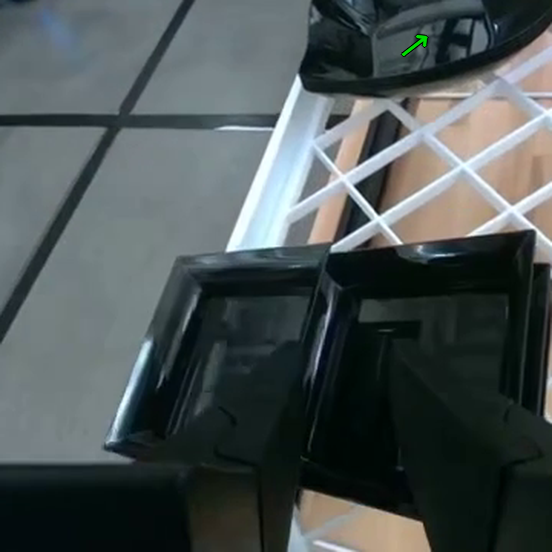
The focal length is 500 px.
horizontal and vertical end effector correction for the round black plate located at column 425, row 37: 1.3 inches to the right, 3.0 inches up.
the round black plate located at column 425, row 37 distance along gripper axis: 3.9 inches.
